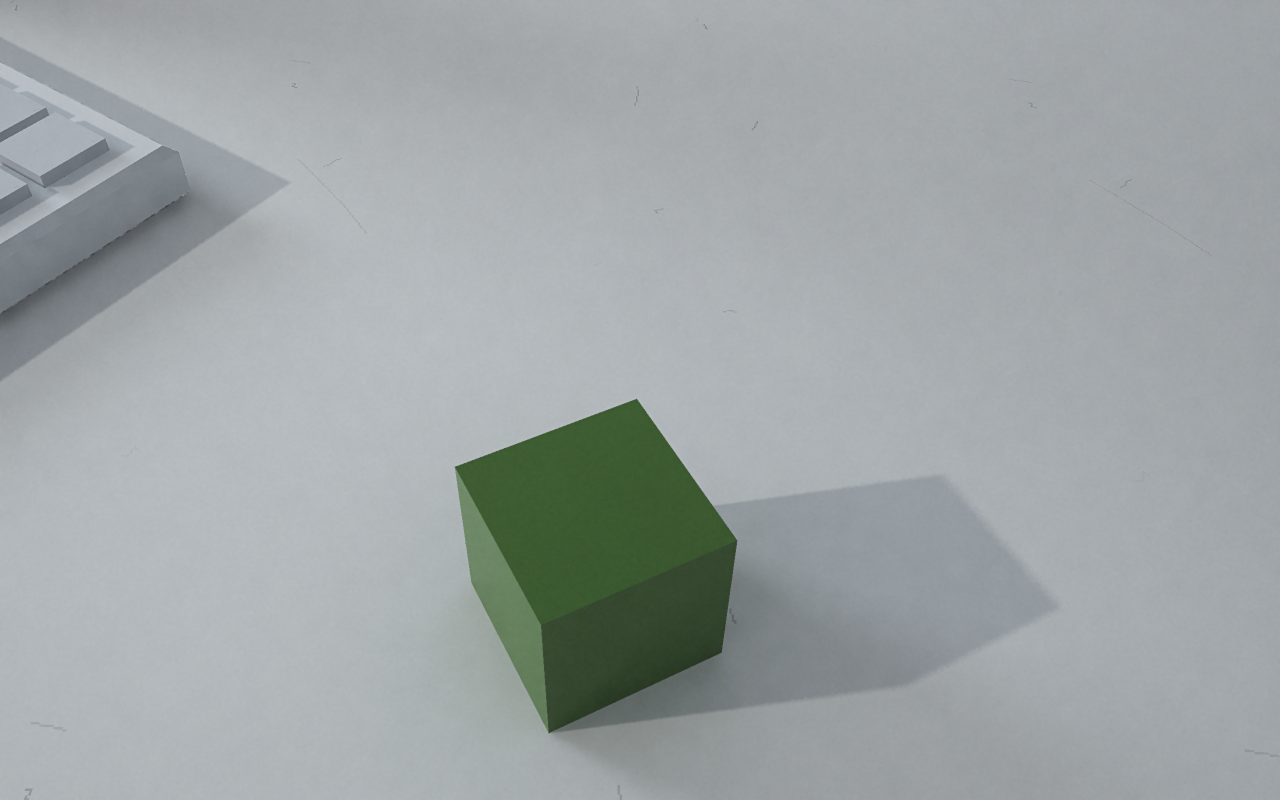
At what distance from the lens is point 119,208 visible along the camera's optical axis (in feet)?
0.810

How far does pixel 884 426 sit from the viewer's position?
0.727ft

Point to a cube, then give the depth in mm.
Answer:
(596,560), 164 mm

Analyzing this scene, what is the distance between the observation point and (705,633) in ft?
0.594

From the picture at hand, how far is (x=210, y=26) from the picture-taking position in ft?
1.018

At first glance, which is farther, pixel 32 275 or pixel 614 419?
pixel 32 275

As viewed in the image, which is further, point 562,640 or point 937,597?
point 937,597

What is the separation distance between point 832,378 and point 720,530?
0.233ft

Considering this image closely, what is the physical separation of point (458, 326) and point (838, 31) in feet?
0.473

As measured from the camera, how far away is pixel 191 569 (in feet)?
0.646

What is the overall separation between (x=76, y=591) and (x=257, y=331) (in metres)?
0.063

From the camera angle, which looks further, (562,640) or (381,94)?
(381,94)

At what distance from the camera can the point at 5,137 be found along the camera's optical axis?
25.0cm

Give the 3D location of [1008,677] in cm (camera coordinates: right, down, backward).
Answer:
(5.8, 4.3, -18.7)

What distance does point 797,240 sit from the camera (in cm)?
25.7

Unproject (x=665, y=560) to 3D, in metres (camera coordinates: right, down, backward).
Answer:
(0.003, 0.022, -0.164)

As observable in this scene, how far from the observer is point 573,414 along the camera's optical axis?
8.73 inches
